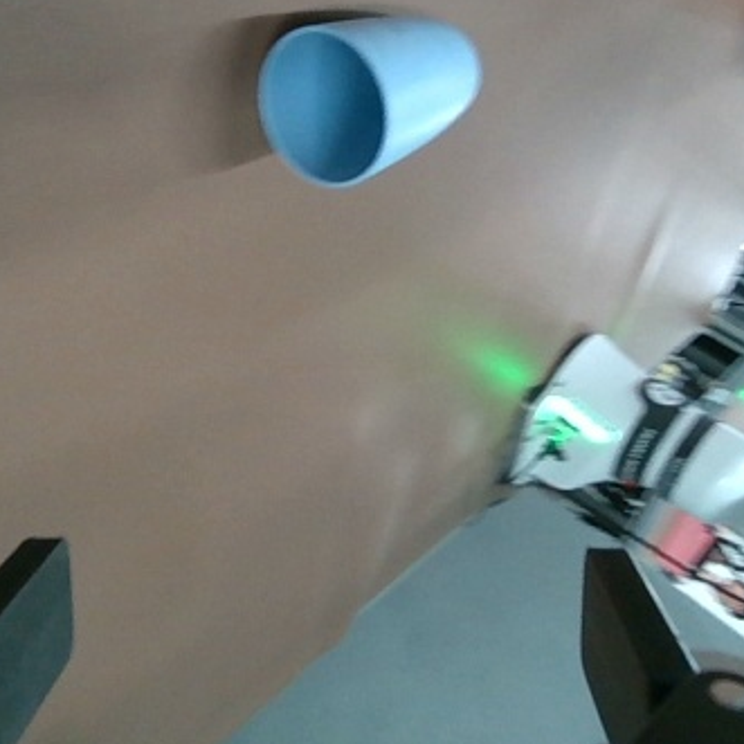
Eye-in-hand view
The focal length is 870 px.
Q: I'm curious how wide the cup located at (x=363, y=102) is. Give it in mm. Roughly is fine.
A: 70 mm
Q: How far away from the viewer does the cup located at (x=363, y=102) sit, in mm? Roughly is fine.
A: 450 mm
